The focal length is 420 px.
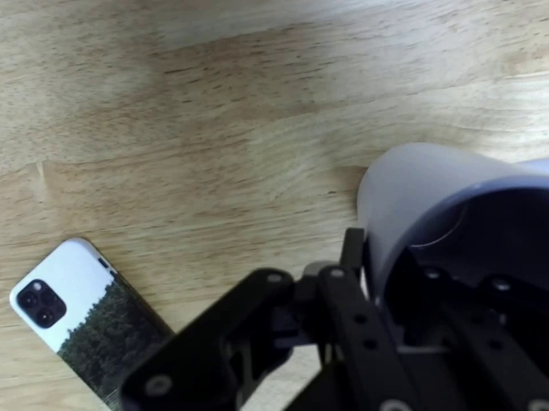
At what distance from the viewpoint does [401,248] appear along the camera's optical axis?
0.130 metres

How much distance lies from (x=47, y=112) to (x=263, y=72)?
142 millimetres

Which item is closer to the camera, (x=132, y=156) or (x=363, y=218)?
(x=363, y=218)

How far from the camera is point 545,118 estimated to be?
234mm

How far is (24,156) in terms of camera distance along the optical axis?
0.285 m

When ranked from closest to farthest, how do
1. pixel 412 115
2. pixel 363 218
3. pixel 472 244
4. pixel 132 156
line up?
pixel 363 218
pixel 472 244
pixel 412 115
pixel 132 156

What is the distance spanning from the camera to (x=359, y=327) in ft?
0.308

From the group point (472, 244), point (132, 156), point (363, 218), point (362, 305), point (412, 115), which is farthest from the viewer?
point (132, 156)

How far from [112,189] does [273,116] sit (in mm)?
117

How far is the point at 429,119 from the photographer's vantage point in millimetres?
243

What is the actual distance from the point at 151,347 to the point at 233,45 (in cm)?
20.6

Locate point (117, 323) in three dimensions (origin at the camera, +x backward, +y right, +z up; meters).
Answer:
(-0.292, -0.107, -0.081)

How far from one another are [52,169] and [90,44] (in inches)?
3.35

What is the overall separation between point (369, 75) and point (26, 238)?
253mm

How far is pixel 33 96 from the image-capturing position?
0.276 metres

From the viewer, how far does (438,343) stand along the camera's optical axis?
10.3 cm

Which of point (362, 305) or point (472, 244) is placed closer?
point (362, 305)

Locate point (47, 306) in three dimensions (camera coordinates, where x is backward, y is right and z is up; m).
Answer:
(-0.296, -0.156, -0.070)

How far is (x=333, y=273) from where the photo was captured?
124mm

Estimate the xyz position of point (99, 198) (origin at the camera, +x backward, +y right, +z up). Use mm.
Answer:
(-284, -116, 5)

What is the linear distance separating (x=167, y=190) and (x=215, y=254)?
5.2cm

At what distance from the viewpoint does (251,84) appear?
0.834 ft

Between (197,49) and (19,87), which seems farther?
(19,87)
